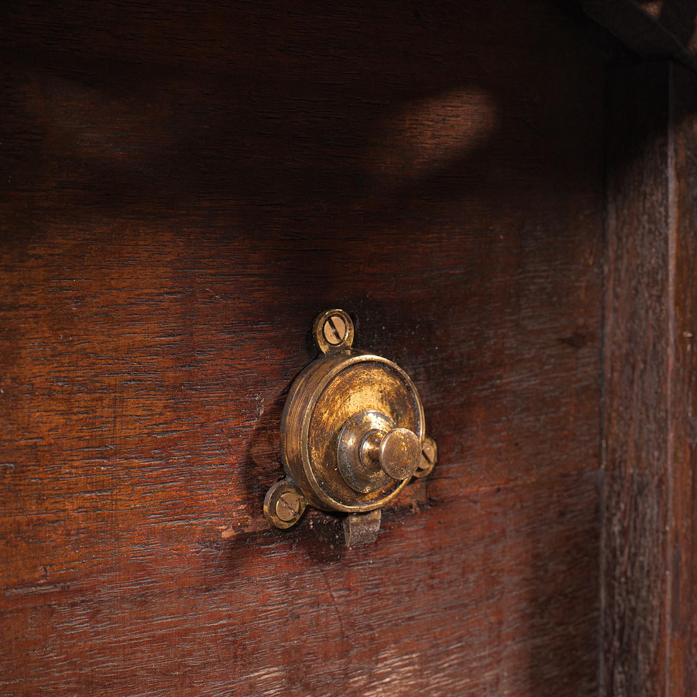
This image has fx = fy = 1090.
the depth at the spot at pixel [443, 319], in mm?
300
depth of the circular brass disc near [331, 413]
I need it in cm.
27.2
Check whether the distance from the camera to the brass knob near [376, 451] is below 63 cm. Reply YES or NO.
YES
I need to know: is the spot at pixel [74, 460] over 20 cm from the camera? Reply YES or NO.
YES
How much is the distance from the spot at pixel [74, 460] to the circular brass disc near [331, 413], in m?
0.063
